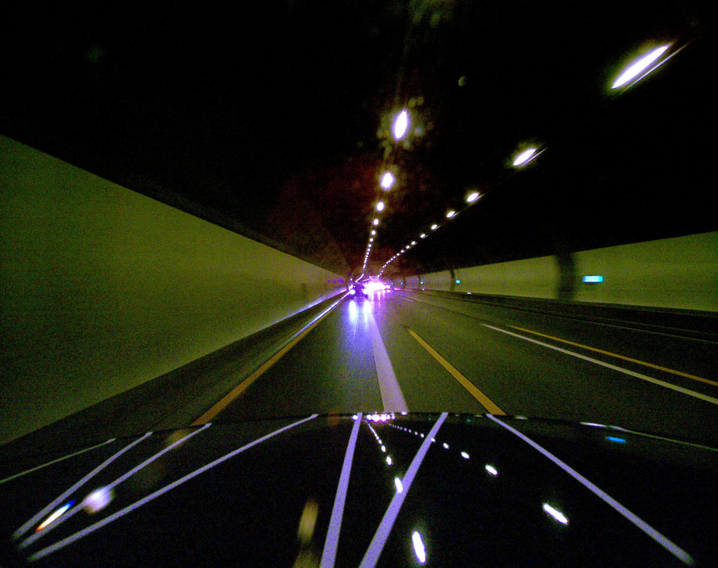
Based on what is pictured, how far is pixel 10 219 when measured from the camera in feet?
8.64

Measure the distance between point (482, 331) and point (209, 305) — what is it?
908 cm

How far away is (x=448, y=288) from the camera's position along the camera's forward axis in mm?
37527

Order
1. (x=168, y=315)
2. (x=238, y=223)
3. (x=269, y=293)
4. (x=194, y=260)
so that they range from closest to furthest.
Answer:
1. (x=168, y=315)
2. (x=194, y=260)
3. (x=238, y=223)
4. (x=269, y=293)

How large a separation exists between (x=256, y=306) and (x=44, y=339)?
18.7ft

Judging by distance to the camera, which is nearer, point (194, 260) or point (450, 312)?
point (194, 260)

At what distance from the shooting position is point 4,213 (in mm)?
2585

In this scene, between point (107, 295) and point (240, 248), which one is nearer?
point (107, 295)

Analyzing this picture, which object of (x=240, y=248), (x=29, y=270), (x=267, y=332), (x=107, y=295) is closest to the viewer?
(x=29, y=270)

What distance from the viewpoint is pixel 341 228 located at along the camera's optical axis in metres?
19.0

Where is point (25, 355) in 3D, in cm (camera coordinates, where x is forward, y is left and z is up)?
(272, 361, -74)

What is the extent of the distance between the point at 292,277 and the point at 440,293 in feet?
105

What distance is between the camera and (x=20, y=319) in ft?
8.94

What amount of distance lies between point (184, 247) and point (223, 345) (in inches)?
96.7

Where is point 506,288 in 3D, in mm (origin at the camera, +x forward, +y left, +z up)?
(22787, -13188, -191)

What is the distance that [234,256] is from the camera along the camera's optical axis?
7158 millimetres

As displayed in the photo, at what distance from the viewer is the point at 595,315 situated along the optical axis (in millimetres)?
13219

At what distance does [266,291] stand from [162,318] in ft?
16.5

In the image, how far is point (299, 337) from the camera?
8.18 meters

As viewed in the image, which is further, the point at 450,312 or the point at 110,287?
the point at 450,312

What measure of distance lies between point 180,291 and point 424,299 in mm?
26751

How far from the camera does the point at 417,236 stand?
31.9 m

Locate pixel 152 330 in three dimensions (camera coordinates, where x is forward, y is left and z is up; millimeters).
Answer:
(4351, 3584, -757)
